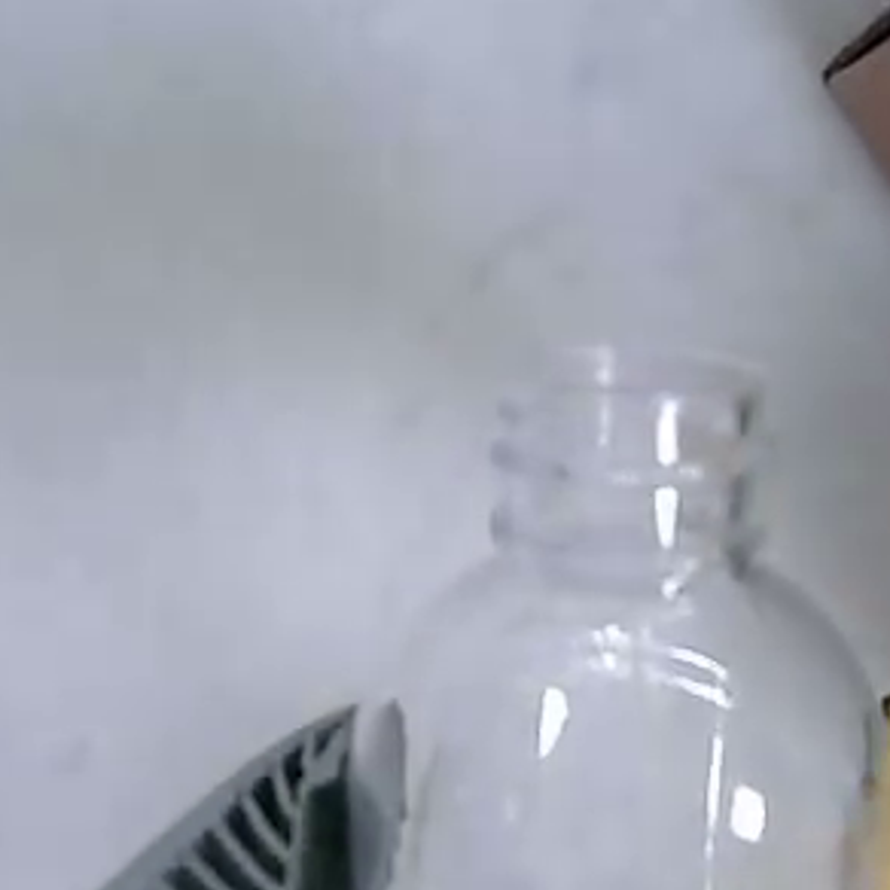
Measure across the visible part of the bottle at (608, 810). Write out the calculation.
True span ~ 3.7 cm
Endpoints: (408, 804), (859, 819)
Span in the image = sqrt((859 - 408)**2 + (819 - 804)**2) = 451 px
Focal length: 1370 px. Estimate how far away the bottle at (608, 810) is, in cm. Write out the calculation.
Distance = focal length * true span / span in the image = 1370 * 3.7 / 451 = 11.2 cm
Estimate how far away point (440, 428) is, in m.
0.17
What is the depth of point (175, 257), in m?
0.16
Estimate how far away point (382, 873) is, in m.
0.11
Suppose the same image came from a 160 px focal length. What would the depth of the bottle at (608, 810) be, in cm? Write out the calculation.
Distance = focal length * true span / span in the image = 160 * 3.7 / 451 = 1.3 cm
